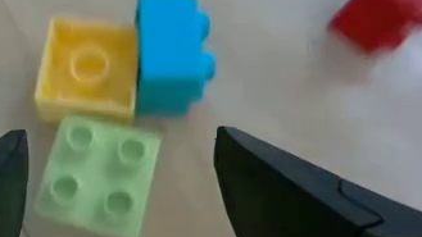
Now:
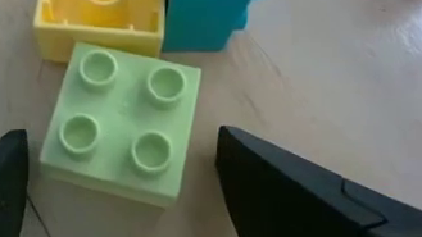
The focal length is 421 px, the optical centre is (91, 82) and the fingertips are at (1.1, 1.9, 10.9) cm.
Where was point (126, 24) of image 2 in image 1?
[105, 99]
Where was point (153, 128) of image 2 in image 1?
[121, 185]
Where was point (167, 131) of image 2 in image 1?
[131, 188]
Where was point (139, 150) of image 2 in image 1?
[109, 203]
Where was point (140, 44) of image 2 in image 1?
[116, 115]
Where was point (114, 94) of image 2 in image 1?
[92, 158]
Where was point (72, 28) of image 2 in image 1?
[63, 103]
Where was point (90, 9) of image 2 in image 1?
[78, 86]
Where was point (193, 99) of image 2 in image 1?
[152, 162]
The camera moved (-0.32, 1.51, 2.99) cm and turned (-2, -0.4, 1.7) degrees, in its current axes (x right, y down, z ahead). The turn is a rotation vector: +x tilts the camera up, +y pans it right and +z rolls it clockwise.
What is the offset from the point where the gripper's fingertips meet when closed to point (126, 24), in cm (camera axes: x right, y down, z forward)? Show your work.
Same point in image 1: (105, 99)
Lens distortion: small
Without the rotation = (105, 99) rotated by (2, 0.4, -1.7) degrees = (108, 84)
Shift in y = 84 − 24 = 60 px
Pixels from centre = 84 − 82 = 2 px
Depth = (focal length × move down − pixels from centre × move ahead) ÷ shift = (421 × 1.51 − 2 × 2.99) ÷ 60 = (635.71 − 5.98) ÷ 60 = 629.73 ÷ 60 = 10.5 cm
Right of the camera = (x − centre x) × depth ÷ focal length = (126 − 91) × 10.5 ÷ 421 = 0.9 cm
Down from the camera = (y − centre y) × depth ÷ focal length = (24 − 82) × 10.5 ÷ 421 = -1.4 cm
Offset = (right, down, depth) − fingertips = (0.9, -1.4, 10.5) − (1.1, 1.9, 10.9) = (-0.2, -3.3, -0.4) cm
Between the fingers? no
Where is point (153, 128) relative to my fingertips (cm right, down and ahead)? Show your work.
Same point in image 1: (121, 185)
Lens distortion: small
Without the rotation = (121, 185) rotated by (2, 0.4, -1.7) degrees = (127, 169)
Shift in y = 169 − 128 = 41 px
Pixels from centre = 169 − 82 = 87 px
Depth = (focal length × move down − pixels from centre × move ahead) ÷ shift = (421 × 1.51 − 87 × 2.99) ÷ 41 = (635.71 − 260.13) ÷ 41 = 375.58 ÷ 41 = 9.2 cm
Right of the camera = (x − centre x) × depth ÷ focal length = (153 − 91) × 9.2 ÷ 421 = 1.4 cm
Down from the camera = (y − centre y) × depth ÷ focal length = (128 − 82) × 9.2 ÷ 421 = 1.0 cm
Offset = (right, down, depth) − fingertips = (1.4, 1.0, 9.2) − (1.1, 1.9, 10.9) = (0.3, -0.9, -1.7) cm
Between the fingers? maybe
